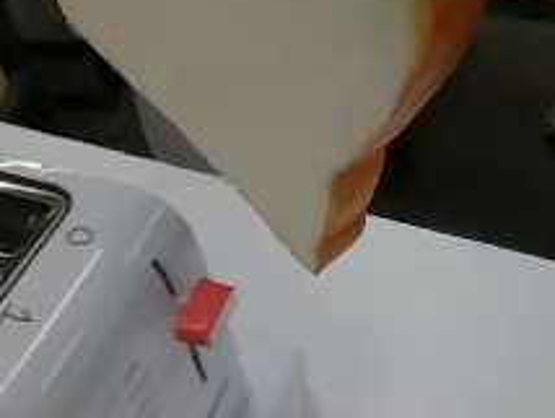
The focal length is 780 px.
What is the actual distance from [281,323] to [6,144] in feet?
1.20

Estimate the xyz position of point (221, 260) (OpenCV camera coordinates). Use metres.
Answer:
(-0.047, 0.044, 0.665)

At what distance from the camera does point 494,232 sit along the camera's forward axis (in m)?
1.77

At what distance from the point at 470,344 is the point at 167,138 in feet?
3.91

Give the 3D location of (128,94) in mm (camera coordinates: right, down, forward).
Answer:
(-415, -319, 2183)

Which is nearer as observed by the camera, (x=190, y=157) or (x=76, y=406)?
(x=76, y=406)

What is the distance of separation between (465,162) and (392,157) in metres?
0.17

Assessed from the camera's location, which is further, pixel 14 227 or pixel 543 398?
pixel 543 398

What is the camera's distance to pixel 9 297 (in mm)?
349

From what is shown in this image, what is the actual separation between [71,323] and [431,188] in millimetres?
1610

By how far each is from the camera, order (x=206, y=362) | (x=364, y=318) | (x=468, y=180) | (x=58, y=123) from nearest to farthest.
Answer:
1. (x=206, y=362)
2. (x=364, y=318)
3. (x=468, y=180)
4. (x=58, y=123)

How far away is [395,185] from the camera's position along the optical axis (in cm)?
189.9

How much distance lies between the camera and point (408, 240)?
2.169 ft

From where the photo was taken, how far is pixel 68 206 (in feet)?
1.27

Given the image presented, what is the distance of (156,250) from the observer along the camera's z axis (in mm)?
378

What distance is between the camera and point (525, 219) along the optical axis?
5.862 feet

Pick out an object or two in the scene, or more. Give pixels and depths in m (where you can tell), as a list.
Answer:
- lever (203, 312): 0.384 m
- bread (263, 55)

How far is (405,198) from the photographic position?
186.5 cm
